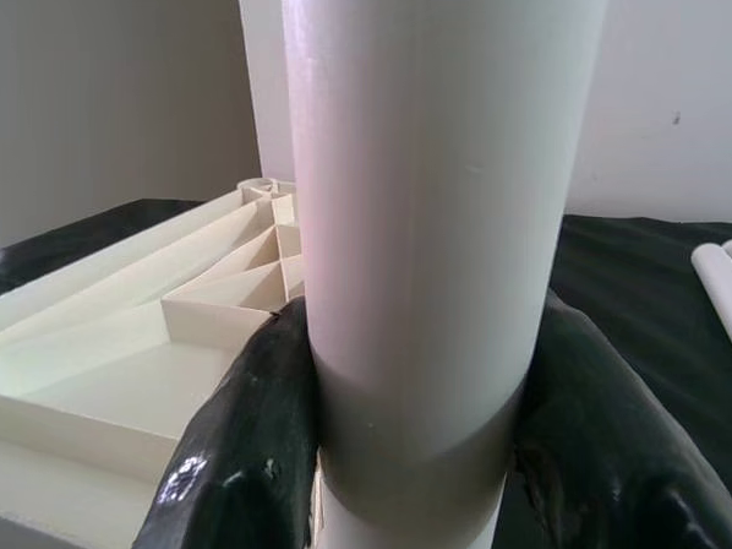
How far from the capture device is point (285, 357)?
6.8 cm

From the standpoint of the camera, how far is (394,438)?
68 mm

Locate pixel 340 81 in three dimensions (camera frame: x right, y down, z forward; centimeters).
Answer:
(-0.3, -2.1, 5.5)

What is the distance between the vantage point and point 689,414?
0.26 meters

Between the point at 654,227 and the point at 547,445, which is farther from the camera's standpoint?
the point at 654,227

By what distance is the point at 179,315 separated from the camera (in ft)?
1.13

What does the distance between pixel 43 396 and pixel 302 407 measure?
11.23 inches

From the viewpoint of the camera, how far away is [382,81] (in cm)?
5.3

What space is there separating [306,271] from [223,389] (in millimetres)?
19

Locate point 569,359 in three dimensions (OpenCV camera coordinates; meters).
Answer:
(0.027, 0.011, 0.065)

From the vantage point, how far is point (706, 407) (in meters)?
0.27

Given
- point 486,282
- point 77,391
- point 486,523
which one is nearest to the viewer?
point 486,282

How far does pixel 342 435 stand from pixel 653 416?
4.1 centimetres

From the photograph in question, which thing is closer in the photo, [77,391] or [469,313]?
[469,313]

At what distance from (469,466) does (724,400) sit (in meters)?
0.27

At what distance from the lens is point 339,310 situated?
0.06m

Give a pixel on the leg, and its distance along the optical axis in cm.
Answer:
(429, 227), 5.6 cm

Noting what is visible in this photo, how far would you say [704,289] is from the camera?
1.324ft
